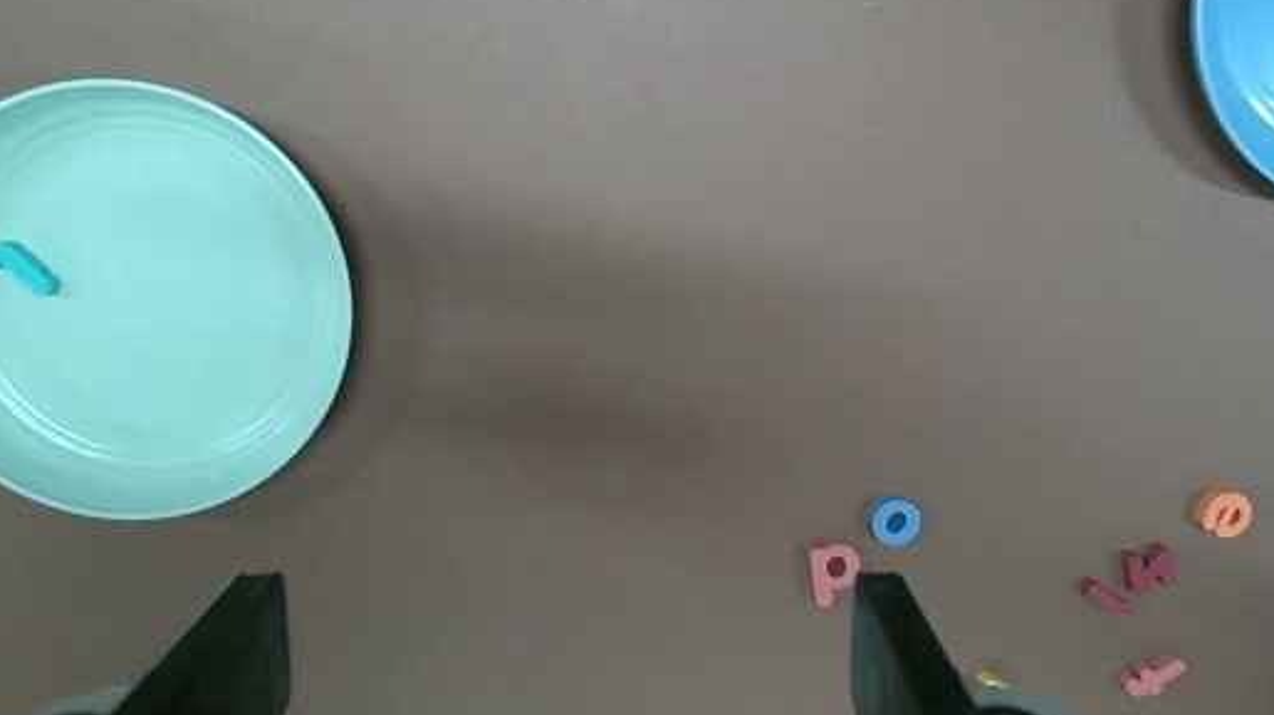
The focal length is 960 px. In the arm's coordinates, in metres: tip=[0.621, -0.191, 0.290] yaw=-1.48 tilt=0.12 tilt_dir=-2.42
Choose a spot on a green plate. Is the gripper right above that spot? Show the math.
Green plate: pixel (206, 367)
Spot straight below the gripper: (567, 250)
Offset right in the image ≈ -0.168 m
Offset up in the image ≈ -0.049 m
Image right, in the arm's axes = (cos(yaw), sin(yaw)) = (cos(-1.48), sin(-1.48)) = (0.091, -0.996)
Image up, in the arm's axes = (-sin(yaw), cos(yaw)) = (0.996, 0.091)
Move = offset right * image right + offset up * image up = -0.168 * (0.091, -0.996) + (-0.049) * (0.996, 0.091) = (-0.064, 0.163) m
New position = tip + move = (0.621, -0.191) + (-0.064, 0.163) = (0.557, -0.028) m
Length of the move = sqrt((-0.064)^2 + 0.163^2) = 0.175 m
Lined up (within 0.02 m)? 0.175 >= 0.02, so no
